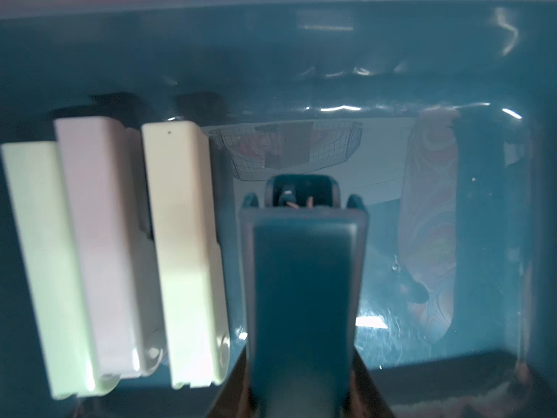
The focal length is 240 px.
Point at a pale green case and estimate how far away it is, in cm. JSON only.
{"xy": [46, 265], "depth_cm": 13.6}
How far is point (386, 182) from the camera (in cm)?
16.7
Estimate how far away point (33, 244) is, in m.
0.134
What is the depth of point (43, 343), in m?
0.140
